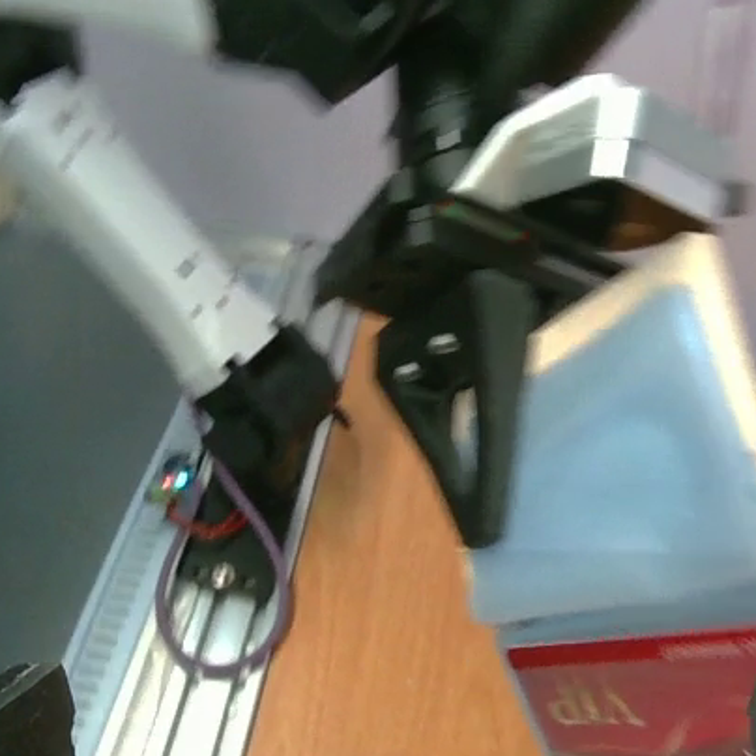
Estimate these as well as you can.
**Question:** With x increasing rightward, is the step dx from the reddish card located at (644, 725) to the image centre positive?
**Answer:** no

**Question:** To open up the sideways distance to the reddish card located at (644, 725), should the arm shift left or right as seen by the wrist camera?
**Answer:** left

